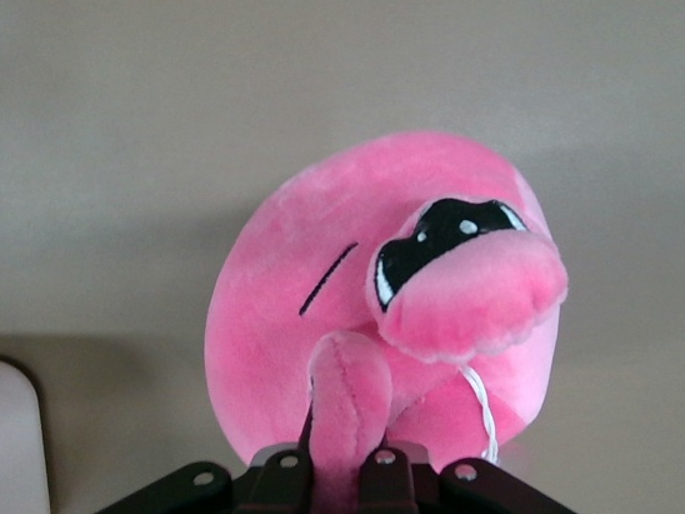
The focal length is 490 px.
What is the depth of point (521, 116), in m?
0.396
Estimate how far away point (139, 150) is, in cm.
41.0
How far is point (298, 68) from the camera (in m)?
0.397
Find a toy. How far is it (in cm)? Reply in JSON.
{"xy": [390, 292], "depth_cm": 16.5}
